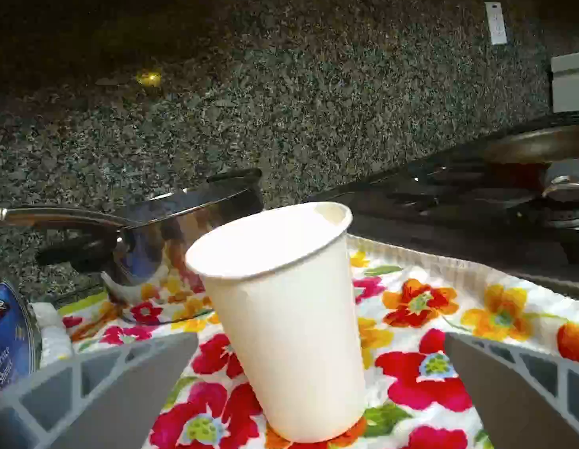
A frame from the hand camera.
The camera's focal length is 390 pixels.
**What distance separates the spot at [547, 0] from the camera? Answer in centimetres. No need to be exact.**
About 104 centimeters

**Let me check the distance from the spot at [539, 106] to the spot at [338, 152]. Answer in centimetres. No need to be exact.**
About 76 centimeters

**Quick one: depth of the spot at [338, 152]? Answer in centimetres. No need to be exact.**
About 75 centimeters

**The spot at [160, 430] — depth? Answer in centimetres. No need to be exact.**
About 22 centimeters

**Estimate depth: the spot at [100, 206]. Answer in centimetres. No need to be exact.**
About 57 centimeters

